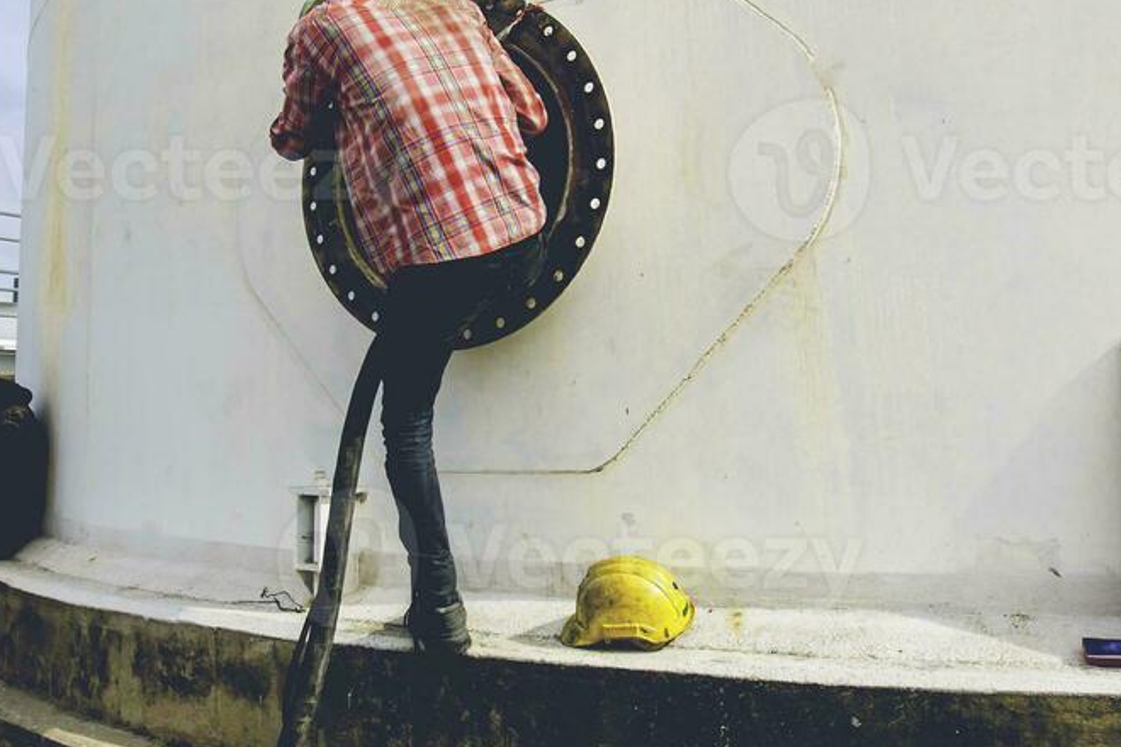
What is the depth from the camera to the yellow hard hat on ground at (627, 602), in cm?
309.1
